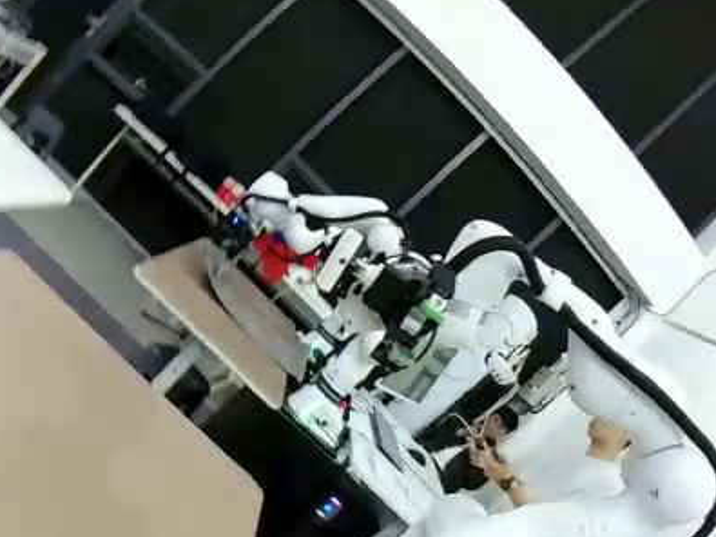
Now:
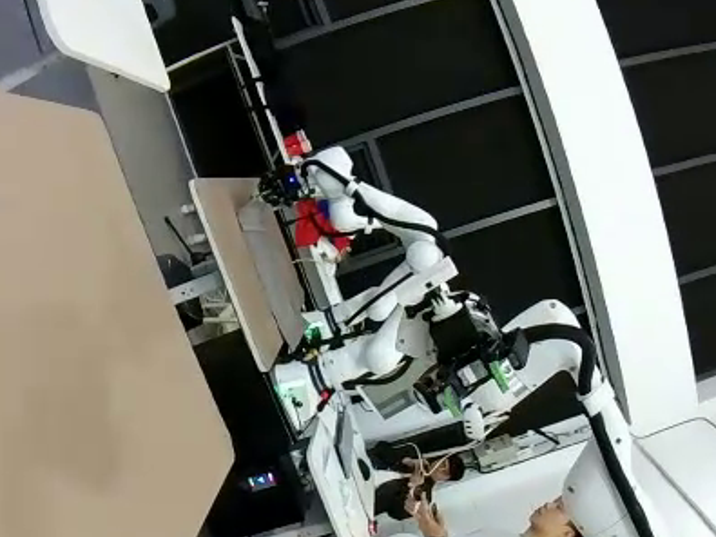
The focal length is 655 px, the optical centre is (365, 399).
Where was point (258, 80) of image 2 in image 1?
[167, 152]
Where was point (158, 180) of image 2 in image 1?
[122, 280]
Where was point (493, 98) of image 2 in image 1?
[387, 67]
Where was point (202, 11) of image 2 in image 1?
[89, 114]
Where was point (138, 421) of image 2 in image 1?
[148, 498]
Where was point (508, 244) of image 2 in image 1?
[463, 192]
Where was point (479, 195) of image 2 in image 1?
[415, 160]
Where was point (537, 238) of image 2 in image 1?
[490, 173]
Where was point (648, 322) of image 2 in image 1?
[622, 203]
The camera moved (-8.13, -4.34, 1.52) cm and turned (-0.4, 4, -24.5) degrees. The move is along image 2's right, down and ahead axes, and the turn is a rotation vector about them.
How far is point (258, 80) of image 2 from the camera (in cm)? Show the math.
In image 1: (167, 152)
Lens distortion: too large to triangulate
Estimated depth ≈ 393.6 cm
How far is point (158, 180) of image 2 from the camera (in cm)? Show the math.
In image 1: (122, 280)
Lens distortion: too large to triangulate
Estimated depth ≈ 386.8 cm
